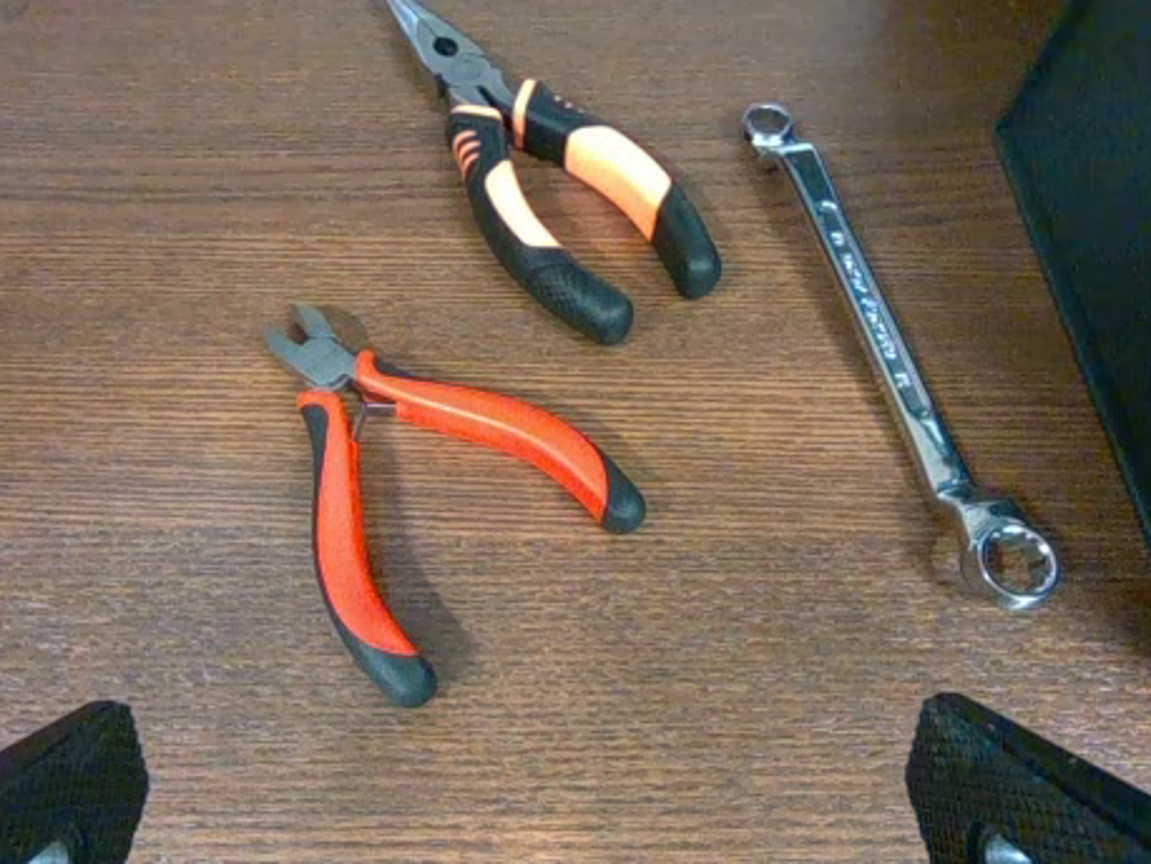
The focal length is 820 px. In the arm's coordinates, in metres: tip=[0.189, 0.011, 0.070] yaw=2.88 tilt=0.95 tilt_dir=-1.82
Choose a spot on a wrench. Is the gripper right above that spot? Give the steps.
Wrench: pixel (1001, 541)
Spot straight below the gripper: (533, 807)
Offset right in the image ≈ 0.109 m
Offset up in the image ≈ 0.058 m
Image right, in the arm's axes = (cos(yaw), sin(yaw)) = (cos(2.88), sin(2.88)) = (-0.966, 0.259)
Image up, in the arm's axes = (-sin(yaw), cos(yaw)) = (-0.259, -0.966)
Move = offset right × image right + offset up × image up = 0.109 × (-0.966, 0.259) + 0.058 × (-0.259, -0.966) = (-0.120, -0.028) m
New position = tip + move = (0.189, 0.011) + (-0.120, -0.028) = (0.069, -0.017) m
Distance to move = √((-0.120)² + (-0.028)²) = 0.123 m
Lined up (within 0.02 m)? 0.123 ≥ 0.02, so no
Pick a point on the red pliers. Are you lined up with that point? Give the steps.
Red pliers: pixel (476, 415)
Spot straight below the gripper: (533, 807)
Offset right in the image ≈ -0.015 m
Offset up in the image ≈ 0.088 m
Image right, in the arm's axes = (cos(yaw), sin(yaw)) = (cos(2.88), sin(2.88)) = (-0.966, 0.259)
Image up, in the arm's axes = (-sin(yaw), cos(yaw)) = (-0.259, -0.966)
Move = offset right × image right + offset up × image up = -0.015 × (-0.966, 0.259) + 0.088 × (-0.259, -0.966) = (-0.008, -0.089) m
New position = tip + move = (0.189, 0.011) + (-0.008, -0.089) = (0.181, -0.078) m
Distance to move = √((-0.008)² + (-0.089)²) = 0.089 m
Lined up (within 0.02 m)? 0.089 ≥ 0.02, so no
